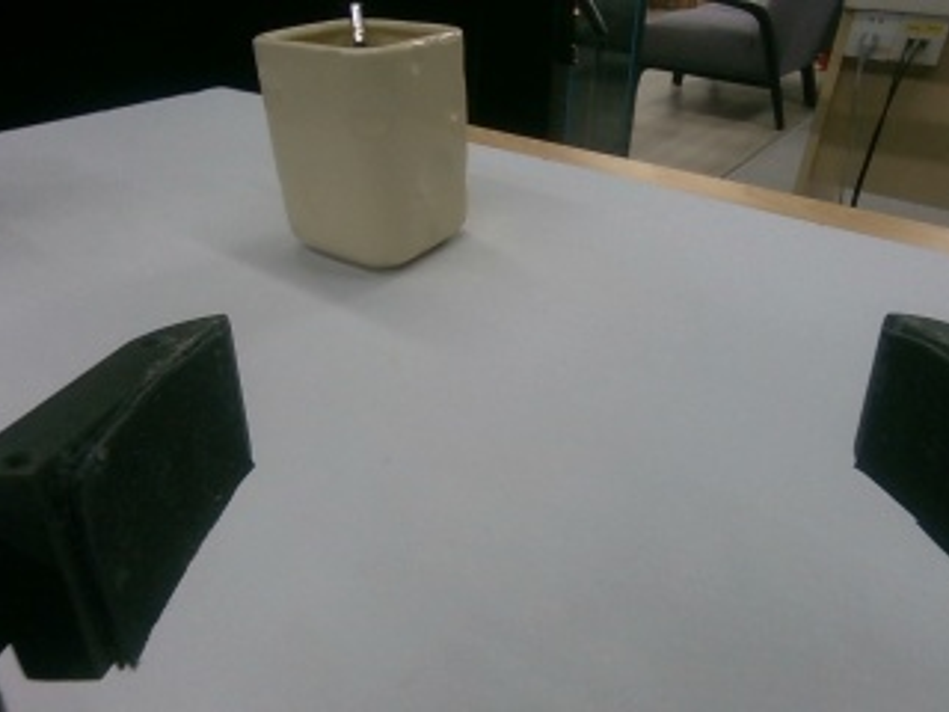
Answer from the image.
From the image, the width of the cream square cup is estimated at 9.5 cm.
